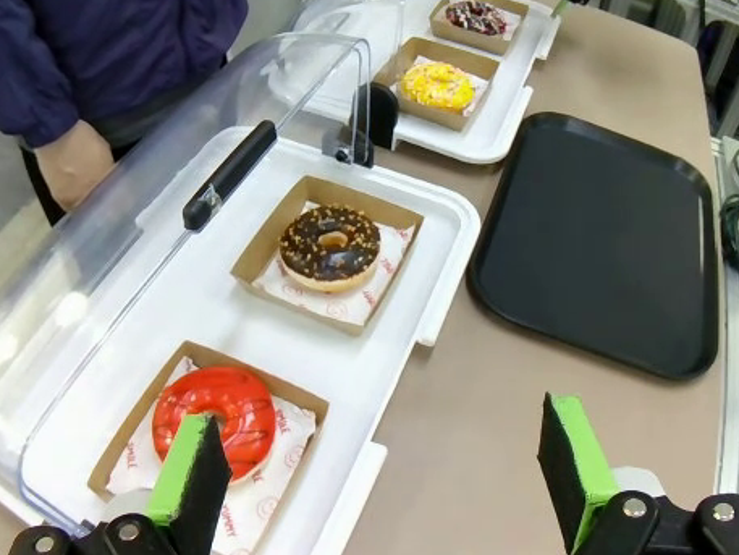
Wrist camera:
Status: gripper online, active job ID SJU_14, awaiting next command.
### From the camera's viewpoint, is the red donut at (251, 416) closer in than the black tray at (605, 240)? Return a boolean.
True

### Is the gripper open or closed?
It is open.

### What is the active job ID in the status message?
The active job ID is SJU_14.

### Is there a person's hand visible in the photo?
Yes, there is.

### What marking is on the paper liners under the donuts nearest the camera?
The white paper liners have red printed words and small drawings on them.

